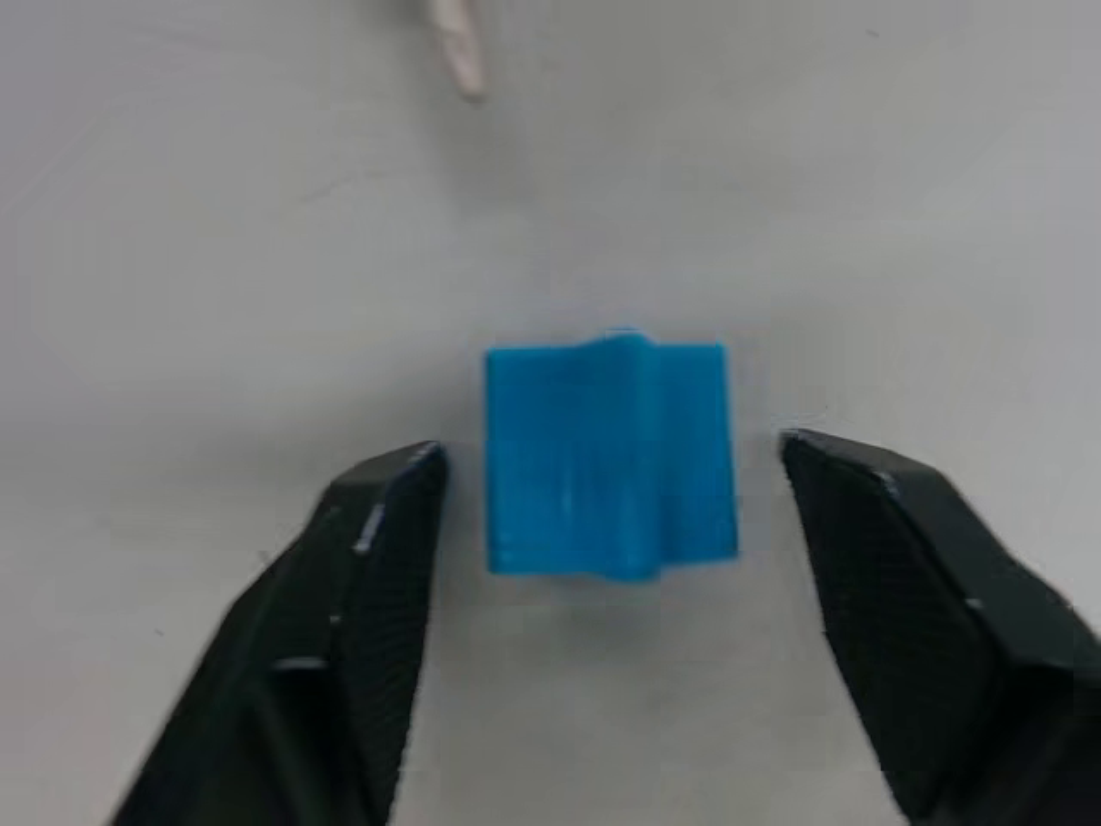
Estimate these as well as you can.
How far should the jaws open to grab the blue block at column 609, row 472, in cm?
3.3

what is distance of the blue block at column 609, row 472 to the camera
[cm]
8.6

